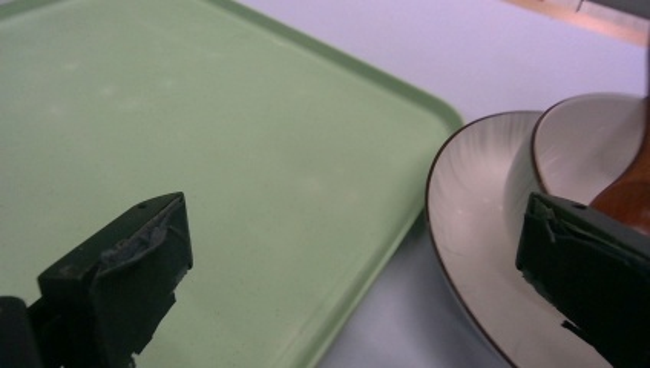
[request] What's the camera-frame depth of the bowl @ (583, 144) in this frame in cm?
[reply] 16.7
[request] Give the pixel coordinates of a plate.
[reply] (468, 207)
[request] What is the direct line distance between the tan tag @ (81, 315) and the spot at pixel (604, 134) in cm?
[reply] tan tag not visible
